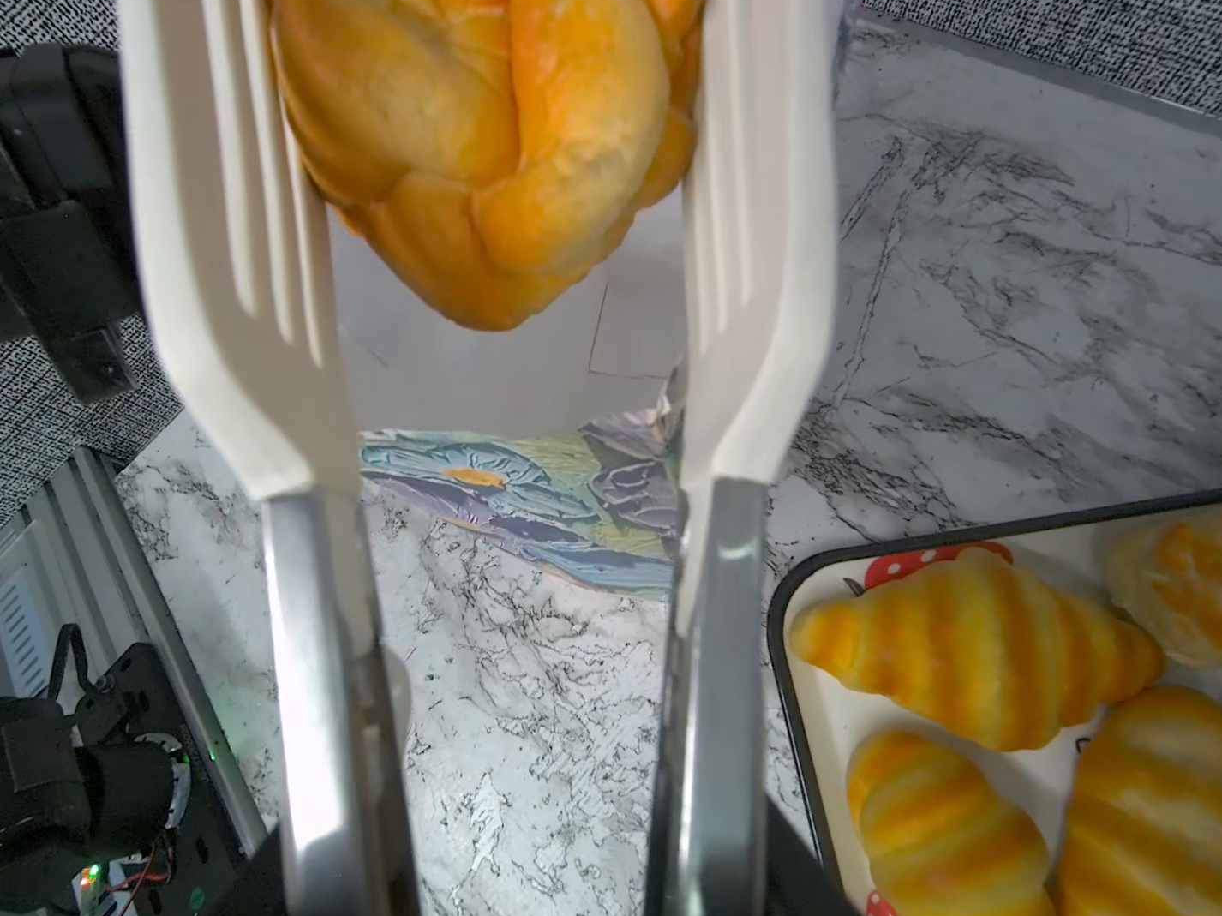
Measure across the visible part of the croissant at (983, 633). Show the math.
Real size ≈ 7.7 cm
Edge pixels: (943, 727), (1013, 566)
Size in the image = √((1013 − 943)² + (727 − 566)²) = 176 px
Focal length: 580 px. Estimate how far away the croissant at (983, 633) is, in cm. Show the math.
Distance from the camera = focal length × real size ÷ size in the image = 580 × 7.7 ÷ 176 = 25.4 cm
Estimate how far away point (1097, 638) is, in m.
0.253
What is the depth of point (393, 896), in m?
0.060
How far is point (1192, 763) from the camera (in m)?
0.236
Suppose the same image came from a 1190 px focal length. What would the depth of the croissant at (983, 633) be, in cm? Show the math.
Distance from the camera = focal length × real size ÷ size in the image = 1190 × 7.7 ÷ 176 = 52.1 cm
